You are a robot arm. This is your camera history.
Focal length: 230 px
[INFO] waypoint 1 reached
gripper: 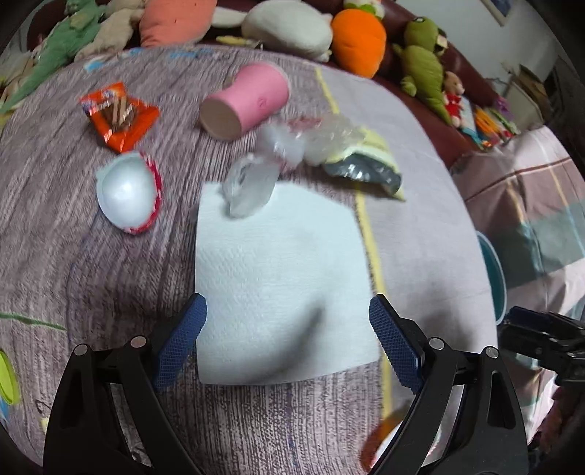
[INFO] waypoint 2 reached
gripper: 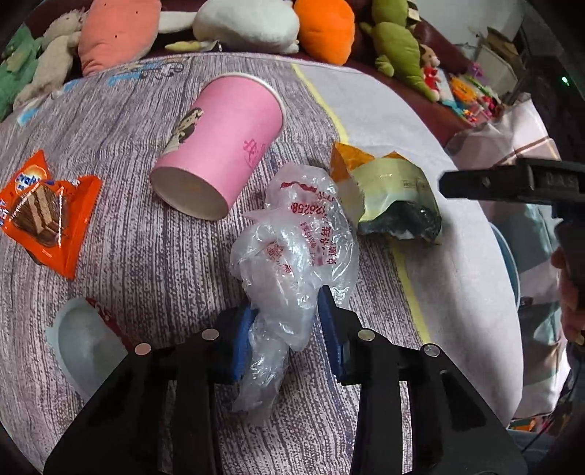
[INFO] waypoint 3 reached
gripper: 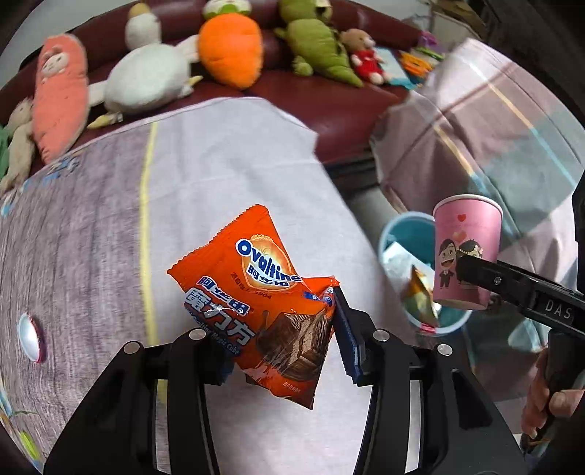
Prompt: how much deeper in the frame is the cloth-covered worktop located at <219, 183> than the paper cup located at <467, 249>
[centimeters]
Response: By about 15.9cm.

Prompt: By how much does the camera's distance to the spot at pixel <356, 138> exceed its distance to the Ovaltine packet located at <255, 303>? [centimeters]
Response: 48.9cm farther.

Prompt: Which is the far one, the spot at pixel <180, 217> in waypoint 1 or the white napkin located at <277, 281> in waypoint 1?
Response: the spot at pixel <180, 217> in waypoint 1

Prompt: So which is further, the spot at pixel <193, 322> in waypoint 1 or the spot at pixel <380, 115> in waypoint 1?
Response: The spot at pixel <380, 115> in waypoint 1 is more distant.

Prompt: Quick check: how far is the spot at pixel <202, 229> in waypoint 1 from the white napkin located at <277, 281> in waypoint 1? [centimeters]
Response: Roughly 5.4cm.

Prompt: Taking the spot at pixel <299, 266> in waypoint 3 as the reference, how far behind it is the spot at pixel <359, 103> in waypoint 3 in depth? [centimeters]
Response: Roughly 37.1cm.

